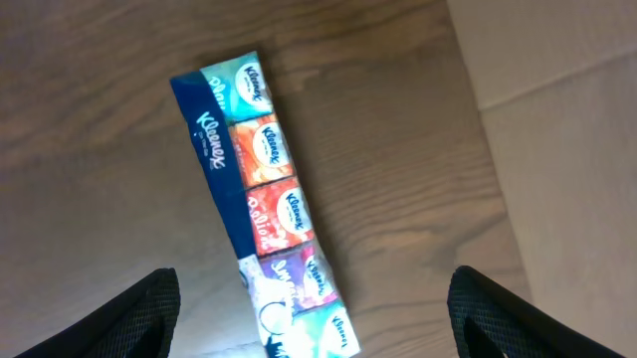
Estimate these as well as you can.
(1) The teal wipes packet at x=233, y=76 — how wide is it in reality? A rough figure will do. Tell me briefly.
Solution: 4 cm
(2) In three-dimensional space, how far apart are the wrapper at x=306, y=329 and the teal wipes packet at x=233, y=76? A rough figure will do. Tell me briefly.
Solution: Best guess: 21 cm.
